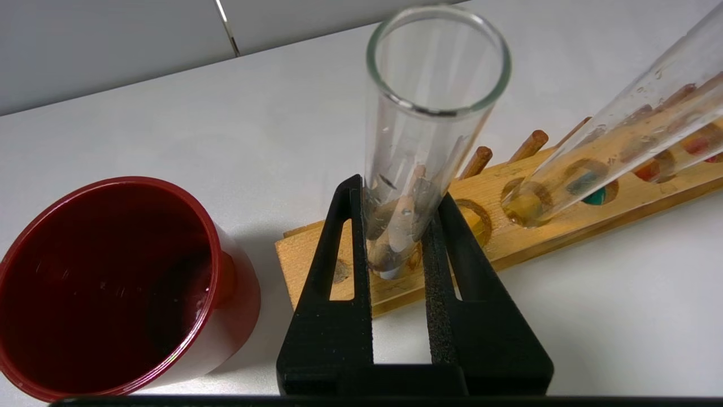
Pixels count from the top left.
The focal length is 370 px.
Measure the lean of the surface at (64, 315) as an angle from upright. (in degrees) 6
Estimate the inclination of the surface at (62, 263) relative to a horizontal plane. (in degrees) 82
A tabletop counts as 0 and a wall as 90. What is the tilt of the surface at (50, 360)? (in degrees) 85
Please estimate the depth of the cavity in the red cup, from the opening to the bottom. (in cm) 9
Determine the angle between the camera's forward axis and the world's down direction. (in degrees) 22
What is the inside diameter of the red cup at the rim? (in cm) 8
